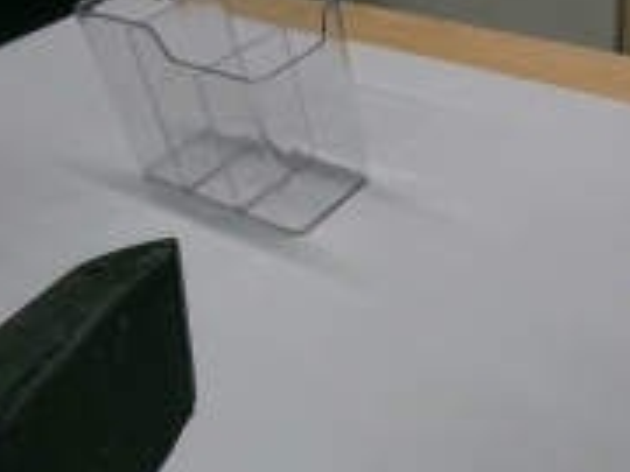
- the organizer at (225, 103) depth value: 352 mm
- farther one between the surface at (288, 438) and the surface at (36, 197): The surface at (36, 197)
- the surface at (474, 452) camera distance: 261 mm
- est. distance the surface at (15, 249) to the organizer at (225, 103): 144 mm
- the surface at (264, 169) distance from lens: 366 mm
- sensor-to-surface at (180, 187) distance: 430 mm
- the surface at (15, 249) or the surface at (75, 85) nearer camera: The surface at (15, 249)
